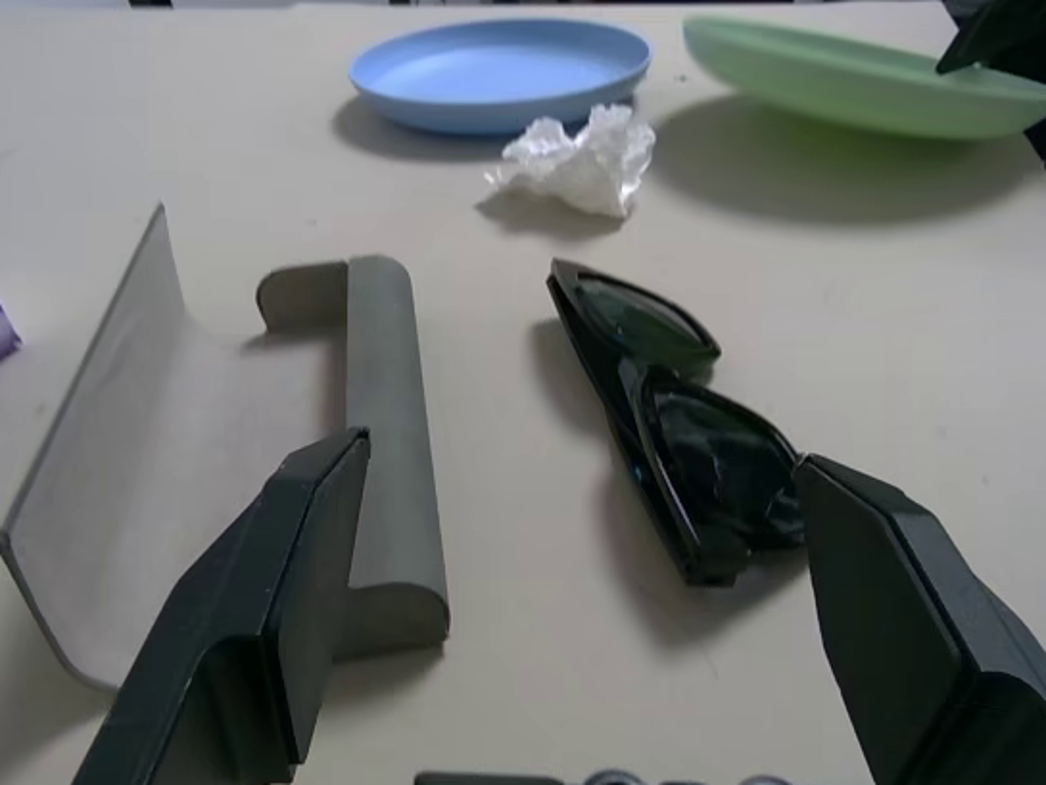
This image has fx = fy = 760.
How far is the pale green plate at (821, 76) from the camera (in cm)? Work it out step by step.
Physical size ≈ 17.4 cm
Edges: (690, 50), (1038, 119)
Size in pixels = √((1038 − 690)² + (119 − 50)²) = 355 px
Depth = focal length × physical size ÷ size in pixels = 760 × 17.4 ÷ 355 = 37.3 cm
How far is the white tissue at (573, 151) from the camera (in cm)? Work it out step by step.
Physical size ≈ 6.2 cm
Edges: (519, 138), (644, 168)
Size in pixels = √((644 − 519)² + (168 − 138)²) = 129 px
Depth = focal length × physical size ÷ size in pixels = 760 × 6.2 ÷ 129 = 36.5 cm
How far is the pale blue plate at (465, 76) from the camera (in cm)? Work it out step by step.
Physical size ≈ 18.4 cm
Edges: (350, 76), (641, 76)
Size in pixels = 641 − 350 = 291 px
Depth = focal length × physical size ÷ size in pixels = 760 × 18.4 ÷ 291 = 48.1 cm
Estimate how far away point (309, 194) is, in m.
0.396
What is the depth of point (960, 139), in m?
0.369
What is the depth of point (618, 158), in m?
0.338
